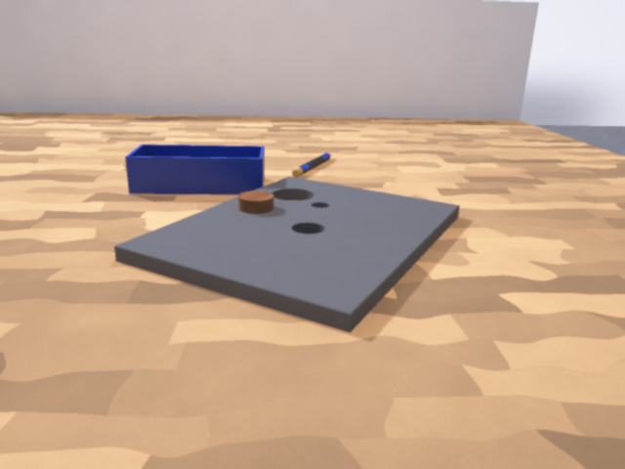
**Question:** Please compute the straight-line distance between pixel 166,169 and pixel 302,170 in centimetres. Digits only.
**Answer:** 11.6

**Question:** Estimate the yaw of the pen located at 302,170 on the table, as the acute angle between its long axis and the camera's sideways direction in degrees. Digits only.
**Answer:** 67

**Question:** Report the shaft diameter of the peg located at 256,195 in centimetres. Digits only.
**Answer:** 2.2

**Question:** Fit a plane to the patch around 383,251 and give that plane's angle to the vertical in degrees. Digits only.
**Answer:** 90

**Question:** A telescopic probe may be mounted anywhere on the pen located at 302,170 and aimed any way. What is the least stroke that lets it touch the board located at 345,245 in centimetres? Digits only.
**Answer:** 2.9

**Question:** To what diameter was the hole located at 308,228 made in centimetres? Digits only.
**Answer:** 1.9

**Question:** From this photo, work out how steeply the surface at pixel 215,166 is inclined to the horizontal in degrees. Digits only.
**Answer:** 90

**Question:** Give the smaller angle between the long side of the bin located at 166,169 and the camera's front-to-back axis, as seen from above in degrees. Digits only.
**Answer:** 86

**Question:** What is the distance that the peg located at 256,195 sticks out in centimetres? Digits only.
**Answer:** 0.8

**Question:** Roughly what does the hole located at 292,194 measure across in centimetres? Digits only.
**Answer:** 3.0

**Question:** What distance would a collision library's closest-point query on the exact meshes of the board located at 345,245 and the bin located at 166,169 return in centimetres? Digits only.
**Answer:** 0.4

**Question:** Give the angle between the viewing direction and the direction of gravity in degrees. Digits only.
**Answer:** 69

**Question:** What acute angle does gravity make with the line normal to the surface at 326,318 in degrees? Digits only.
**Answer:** 90

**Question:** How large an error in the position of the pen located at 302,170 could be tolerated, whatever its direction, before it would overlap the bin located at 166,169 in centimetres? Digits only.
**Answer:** 2.4

